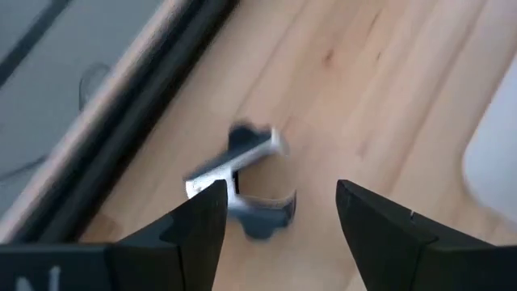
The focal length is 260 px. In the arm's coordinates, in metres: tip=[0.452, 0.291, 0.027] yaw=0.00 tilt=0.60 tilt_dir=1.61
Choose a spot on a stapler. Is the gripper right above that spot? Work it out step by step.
Stapler: at (264, 215)
Going straight down, the gripper lands at: (281, 198)
Offset right in the image ≈ -0.008 m
Offset up in the image ≈ -0.009 m
Image right, in the arm's axes = (cos(yaw), sin(yaw)) = (cos(0.00), sin(0.00)) = (1.000, 0.000)
Image up, in the arm's axes = (-sin(yaw), cos(yaw)) = (0.000, 1.000)
Move = offset right * image right + offset up * image up = -0.008 * (1.000, 0.000) + (-0.009) * (0.000, 1.000) = (-0.008, -0.009) m
New position = tip + move = (0.452, 0.291) + (-0.008, -0.009) = (0.444, 0.282) m
Distance to move = sqrt((-0.008)^2 + (-0.009)^2) = 0.012 m
Lined up (within 0.02 m)? 0.012 < 0.02, so yes
